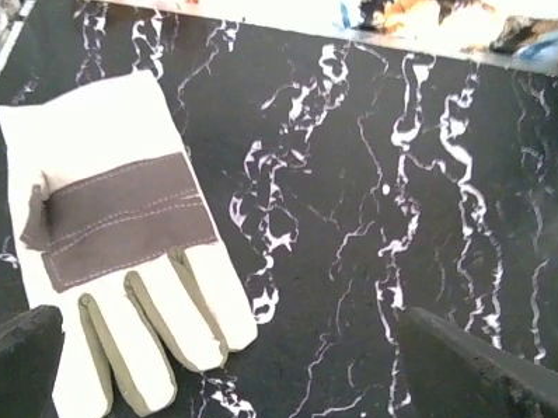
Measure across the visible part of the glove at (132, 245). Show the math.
Physical span ≈ 13.2 cm
Edge pixels: (23, 274), (213, 224)
Apparent span = sqrt((213 - 23)^2 + (274 - 224)^2) = 196 px
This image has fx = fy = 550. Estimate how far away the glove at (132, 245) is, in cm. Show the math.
Depth = focal length * physical span / apparent span = 550 * 13.2 / 196 = 37.0 cm
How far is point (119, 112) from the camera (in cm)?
41.6
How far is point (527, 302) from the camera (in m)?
0.38
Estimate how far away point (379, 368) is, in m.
0.35
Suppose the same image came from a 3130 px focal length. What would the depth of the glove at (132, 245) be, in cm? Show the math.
Depth = focal length * physical span / apparent span = 3130 * 13.2 / 196 = 210.8 cm
